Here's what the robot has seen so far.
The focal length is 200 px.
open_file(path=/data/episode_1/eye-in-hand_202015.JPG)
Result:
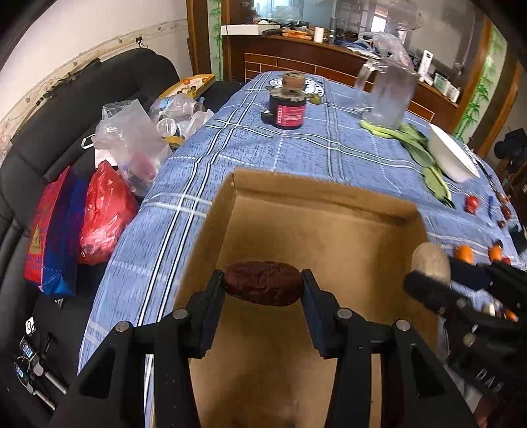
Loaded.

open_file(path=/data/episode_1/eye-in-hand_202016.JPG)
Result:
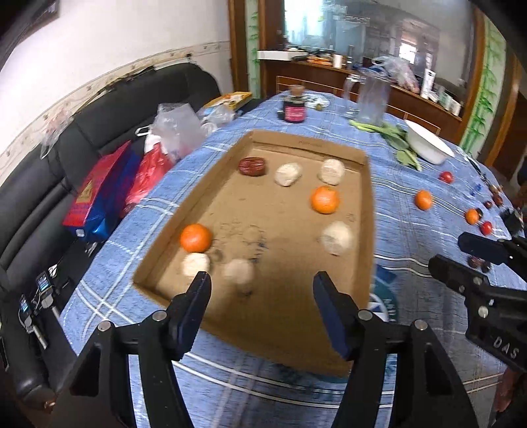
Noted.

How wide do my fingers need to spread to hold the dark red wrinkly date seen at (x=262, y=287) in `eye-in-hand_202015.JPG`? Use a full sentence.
A grasp on the dark red wrinkly date seen at (x=262, y=287) in `eye-in-hand_202015.JPG` requires a jaw opening of about 0.025 m.
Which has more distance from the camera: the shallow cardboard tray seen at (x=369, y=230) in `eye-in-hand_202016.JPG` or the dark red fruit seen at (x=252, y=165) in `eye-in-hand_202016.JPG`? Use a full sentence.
Of the dark red fruit seen at (x=252, y=165) in `eye-in-hand_202016.JPG` and the shallow cardboard tray seen at (x=369, y=230) in `eye-in-hand_202016.JPG`, the camera is farther from the dark red fruit.
